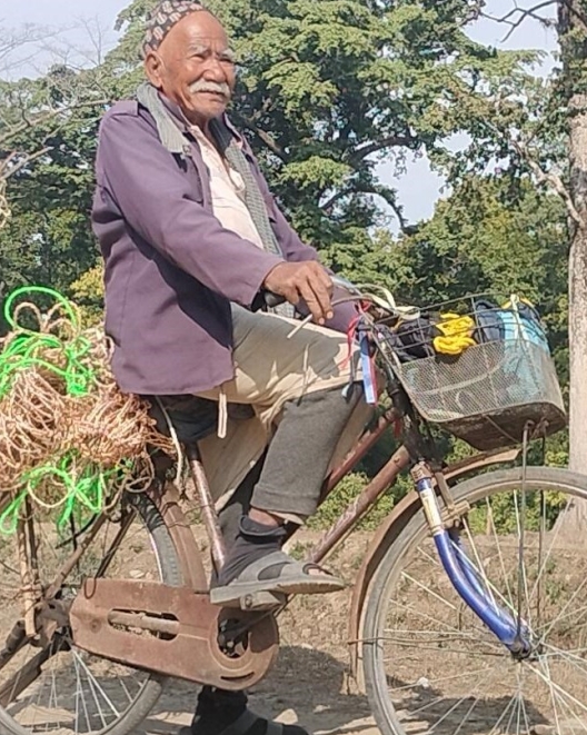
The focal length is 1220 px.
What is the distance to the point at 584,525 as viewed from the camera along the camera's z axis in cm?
374

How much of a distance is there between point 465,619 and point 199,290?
1.80m

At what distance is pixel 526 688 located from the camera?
3.83 metres

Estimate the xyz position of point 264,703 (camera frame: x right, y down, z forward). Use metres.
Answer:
(-0.11, 1.26, 4.55)

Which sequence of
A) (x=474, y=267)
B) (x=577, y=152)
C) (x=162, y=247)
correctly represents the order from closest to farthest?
(x=162, y=247), (x=577, y=152), (x=474, y=267)

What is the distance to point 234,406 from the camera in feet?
11.8

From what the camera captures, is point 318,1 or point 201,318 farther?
point 318,1

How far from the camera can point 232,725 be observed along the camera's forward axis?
12.8 ft

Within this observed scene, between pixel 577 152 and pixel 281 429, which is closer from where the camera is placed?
pixel 281 429

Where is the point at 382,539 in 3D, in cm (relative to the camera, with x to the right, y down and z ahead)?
(25, 47, 334)

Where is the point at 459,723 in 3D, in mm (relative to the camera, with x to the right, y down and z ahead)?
(546, 1170, 3993)

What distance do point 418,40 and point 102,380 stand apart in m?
14.7

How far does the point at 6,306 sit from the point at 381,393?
1.19 m

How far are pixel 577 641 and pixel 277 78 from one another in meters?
17.6

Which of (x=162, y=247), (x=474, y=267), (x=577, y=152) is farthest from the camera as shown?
(x=474, y=267)

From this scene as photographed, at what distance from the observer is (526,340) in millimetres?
2997

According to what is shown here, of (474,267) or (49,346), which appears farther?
(474,267)

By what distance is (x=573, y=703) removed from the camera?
3461 mm

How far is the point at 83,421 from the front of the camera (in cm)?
356

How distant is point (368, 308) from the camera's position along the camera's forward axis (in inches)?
128

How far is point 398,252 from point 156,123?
57.0 feet

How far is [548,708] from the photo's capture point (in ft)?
13.1

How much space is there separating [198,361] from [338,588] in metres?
0.72
